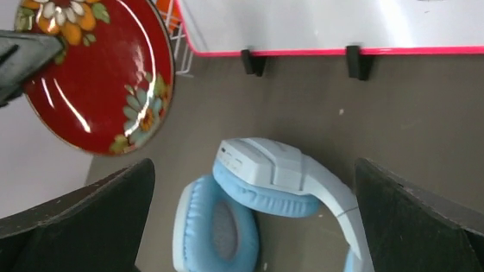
1. Checking alignment with the dark red plate at x=102, y=96: does the arm go left or right?
(a) right
(b) left
(b)
2. Distance from the jaw tips to the dark red plate at x=102, y=96 along the approach axis?
(a) 11.6 cm
(b) 67.9 cm
(c) 37.7 cm
(d) 20.9 cm
(a)
